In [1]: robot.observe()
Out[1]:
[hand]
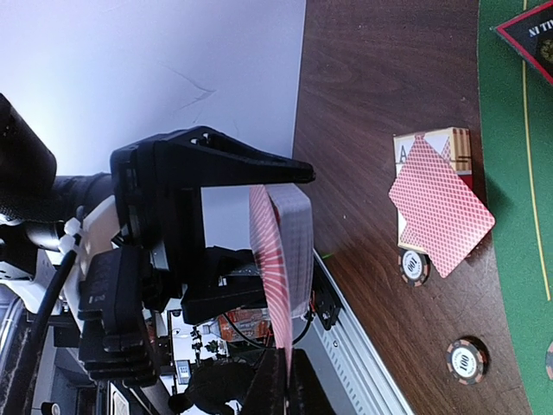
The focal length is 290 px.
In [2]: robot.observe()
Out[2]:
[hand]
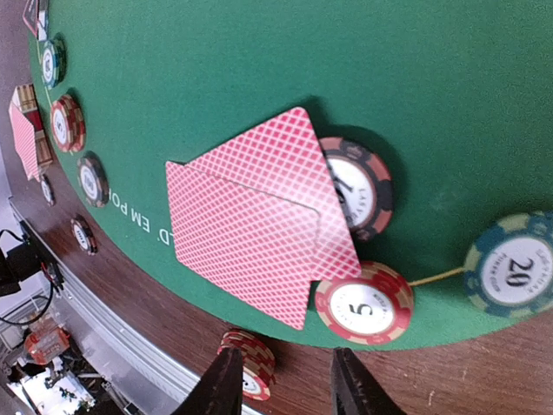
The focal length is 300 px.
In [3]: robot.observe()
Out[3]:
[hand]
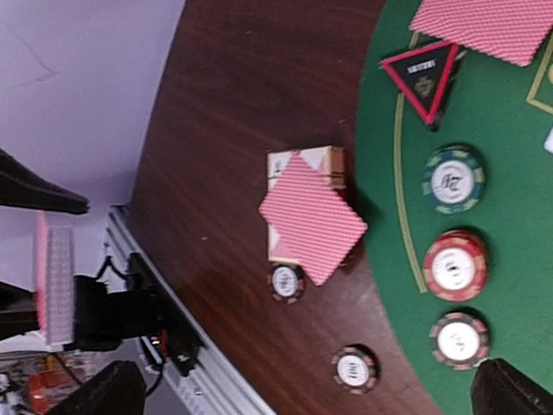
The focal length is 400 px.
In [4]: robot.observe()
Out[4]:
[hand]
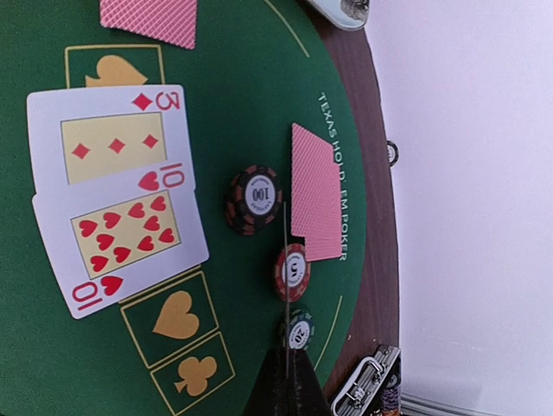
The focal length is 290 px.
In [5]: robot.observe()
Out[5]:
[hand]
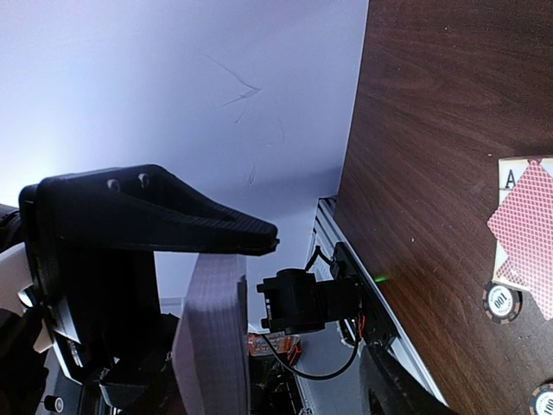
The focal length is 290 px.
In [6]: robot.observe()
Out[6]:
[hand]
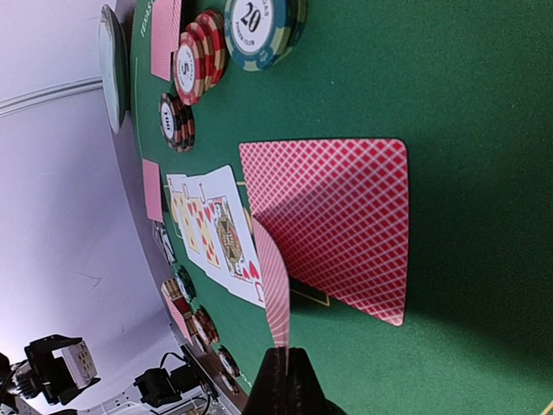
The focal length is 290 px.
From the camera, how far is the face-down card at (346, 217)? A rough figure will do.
4 inches
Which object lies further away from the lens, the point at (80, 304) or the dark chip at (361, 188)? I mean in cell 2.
The point at (80, 304)
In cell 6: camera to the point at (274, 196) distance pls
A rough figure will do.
5 inches
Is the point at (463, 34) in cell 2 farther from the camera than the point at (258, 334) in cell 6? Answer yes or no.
No
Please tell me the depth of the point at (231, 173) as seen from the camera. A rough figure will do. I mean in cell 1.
5 inches
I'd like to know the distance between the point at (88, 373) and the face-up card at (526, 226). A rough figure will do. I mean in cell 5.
11 inches
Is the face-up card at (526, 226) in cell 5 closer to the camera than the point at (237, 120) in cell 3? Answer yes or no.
Yes
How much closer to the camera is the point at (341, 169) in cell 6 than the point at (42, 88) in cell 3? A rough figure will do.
16 inches
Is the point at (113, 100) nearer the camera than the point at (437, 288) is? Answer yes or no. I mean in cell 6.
No
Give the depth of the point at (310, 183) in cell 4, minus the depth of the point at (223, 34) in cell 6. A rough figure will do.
5 inches
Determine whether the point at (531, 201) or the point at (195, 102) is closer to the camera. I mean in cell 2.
The point at (531, 201)
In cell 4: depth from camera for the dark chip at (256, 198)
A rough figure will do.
7 inches
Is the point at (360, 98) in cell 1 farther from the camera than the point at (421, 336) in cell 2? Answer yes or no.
Yes
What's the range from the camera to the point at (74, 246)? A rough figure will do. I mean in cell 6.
25 inches
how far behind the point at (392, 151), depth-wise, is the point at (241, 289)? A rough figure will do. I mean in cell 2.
2 inches
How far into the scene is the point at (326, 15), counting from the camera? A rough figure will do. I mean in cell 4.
9 inches
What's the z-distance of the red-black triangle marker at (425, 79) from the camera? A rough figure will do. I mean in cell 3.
10 inches
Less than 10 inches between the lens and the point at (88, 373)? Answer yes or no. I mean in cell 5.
Yes
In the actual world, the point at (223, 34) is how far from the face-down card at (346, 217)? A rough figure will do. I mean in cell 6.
4 inches
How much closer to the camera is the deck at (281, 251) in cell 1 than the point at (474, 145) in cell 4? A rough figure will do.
8 inches
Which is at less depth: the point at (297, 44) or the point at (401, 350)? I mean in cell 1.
The point at (401, 350)
